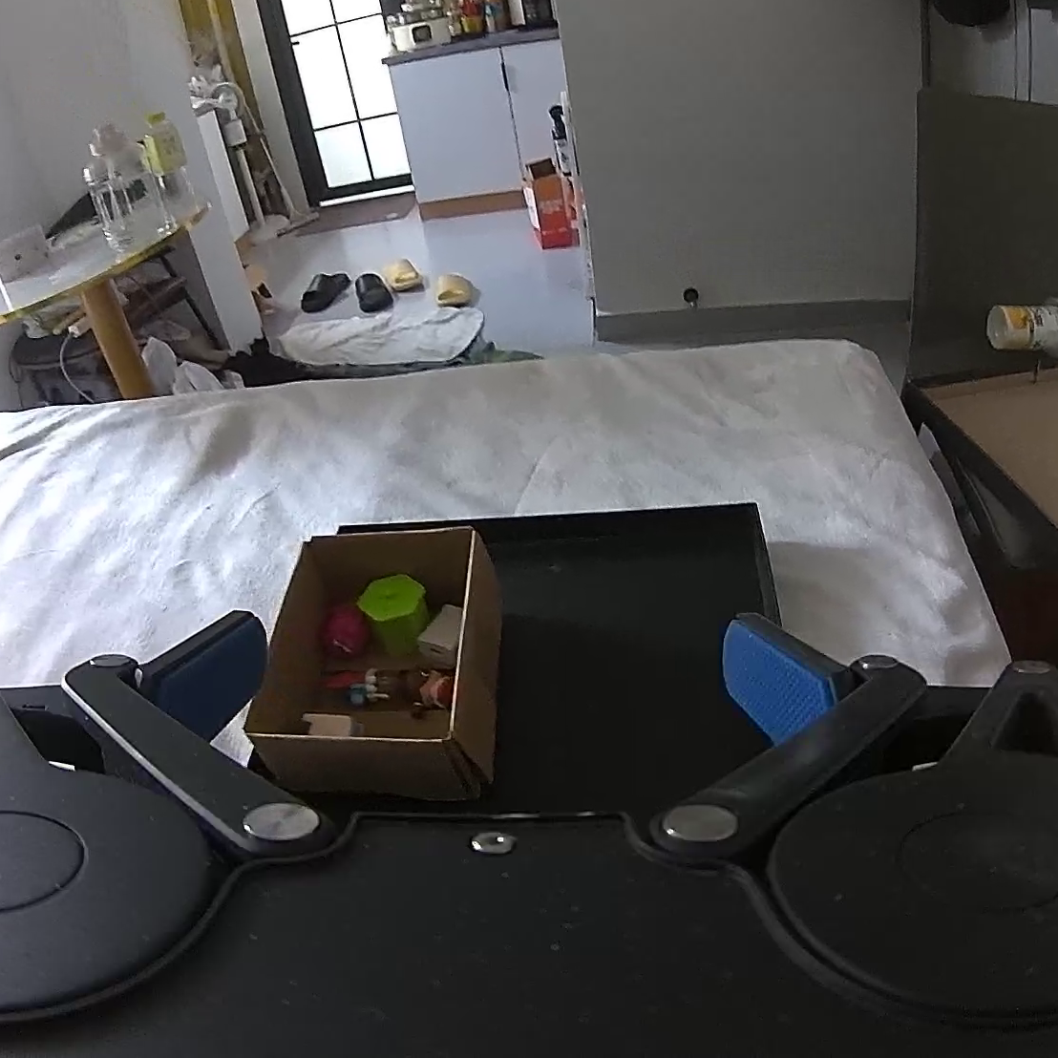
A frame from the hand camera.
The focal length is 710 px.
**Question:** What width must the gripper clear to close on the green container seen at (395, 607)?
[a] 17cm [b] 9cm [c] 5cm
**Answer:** [c] 5cm

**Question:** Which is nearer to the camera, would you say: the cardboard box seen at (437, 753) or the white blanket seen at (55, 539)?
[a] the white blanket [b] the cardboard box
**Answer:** [b] the cardboard box

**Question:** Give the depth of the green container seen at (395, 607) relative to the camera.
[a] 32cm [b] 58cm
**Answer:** [b] 58cm

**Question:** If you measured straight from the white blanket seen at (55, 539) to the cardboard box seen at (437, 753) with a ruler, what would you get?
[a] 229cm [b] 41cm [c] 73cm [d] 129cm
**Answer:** [c] 73cm

